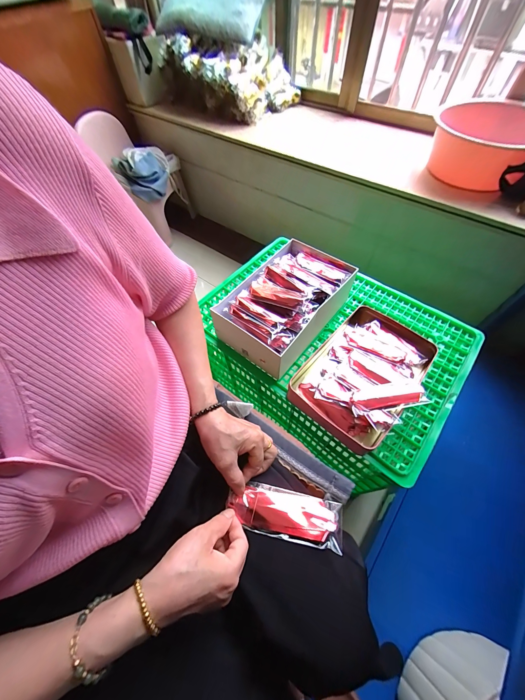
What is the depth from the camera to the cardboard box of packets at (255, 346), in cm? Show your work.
Opposite edges: (324, 252), (238, 353)
Actual span parallel to the image plane: about 33.1 cm
Span in the image = sqrt((324 - 238)^2 + (353 - 252)^2) = 133 px
Focal length: about 260 px
Distance from the camera = focal length * actual span / span in the image = 260 * 33.1 / 133 = 64.7 cm
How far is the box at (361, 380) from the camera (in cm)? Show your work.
Opposite edges: (414, 332), (328, 432)
Actual span parallel to the image plane: about 29.0 cm
Span in the image = sqrt((414 - 328)^2 + (432 - 332)^2) = 132 px
Distance from the camera = focal length * actual span / span in the image = 260 * 29.0 / 132 = 57.1 cm
